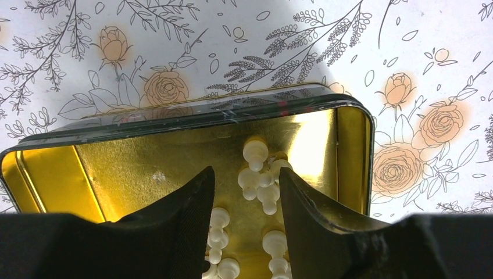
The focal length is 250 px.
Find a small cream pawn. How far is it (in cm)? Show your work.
Location: (256, 151)
Opposite edges: (248, 166), (260, 141)
Apparent size = √((260 − 248)² + (166 − 141)²) = 28 px
Real size ≈ 1.7 cm
Distance = focal length × real size ÷ apparent size = 250 × 1.7 ÷ 28 = 15.2 cm
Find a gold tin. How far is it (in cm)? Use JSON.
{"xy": [93, 170], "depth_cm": 16.9}
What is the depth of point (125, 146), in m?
0.163
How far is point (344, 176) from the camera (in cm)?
15.9
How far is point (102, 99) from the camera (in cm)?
15.6
